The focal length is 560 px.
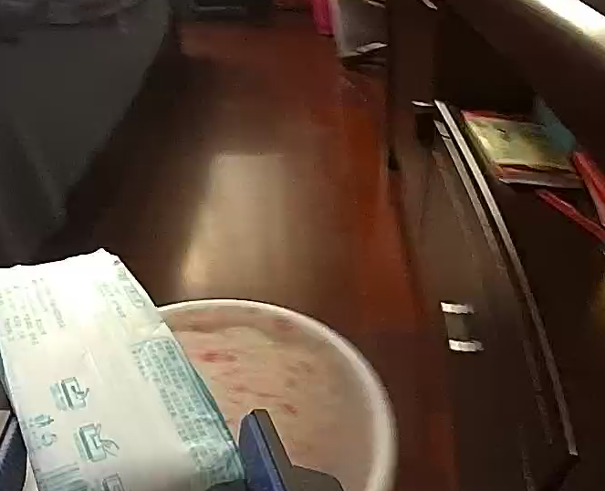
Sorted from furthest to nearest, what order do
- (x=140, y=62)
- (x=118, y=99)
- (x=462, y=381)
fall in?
(x=140, y=62)
(x=118, y=99)
(x=462, y=381)

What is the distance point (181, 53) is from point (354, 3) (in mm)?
746

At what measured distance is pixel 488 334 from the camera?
0.600 metres

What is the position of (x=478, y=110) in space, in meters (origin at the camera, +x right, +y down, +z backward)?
(0.283, -0.204, -0.826)

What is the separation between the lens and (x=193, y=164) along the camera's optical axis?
4.698ft

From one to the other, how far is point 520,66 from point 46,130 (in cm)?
78.7

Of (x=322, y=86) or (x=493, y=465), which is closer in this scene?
(x=493, y=465)

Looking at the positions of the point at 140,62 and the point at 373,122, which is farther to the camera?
the point at 373,122

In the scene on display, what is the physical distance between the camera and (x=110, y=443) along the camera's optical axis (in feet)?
0.344

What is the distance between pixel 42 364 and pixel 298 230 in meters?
1.096

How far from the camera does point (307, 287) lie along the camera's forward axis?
1.066m

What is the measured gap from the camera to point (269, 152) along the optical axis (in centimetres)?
147.8

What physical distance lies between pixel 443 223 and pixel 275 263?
0.406 m

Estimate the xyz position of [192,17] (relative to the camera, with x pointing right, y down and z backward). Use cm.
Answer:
(-46.4, -108.8, -248.2)

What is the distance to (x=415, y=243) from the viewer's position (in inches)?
42.84

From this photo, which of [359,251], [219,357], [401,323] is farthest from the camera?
[359,251]

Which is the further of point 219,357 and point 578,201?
point 578,201

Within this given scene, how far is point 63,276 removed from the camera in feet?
0.466

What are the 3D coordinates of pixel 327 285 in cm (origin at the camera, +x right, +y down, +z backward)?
(4.8, 7.4, -107.2)

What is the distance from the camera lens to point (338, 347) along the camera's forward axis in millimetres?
358

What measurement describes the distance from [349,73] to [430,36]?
1.142 m

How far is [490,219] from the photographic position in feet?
1.987

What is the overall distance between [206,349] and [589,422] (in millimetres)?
312
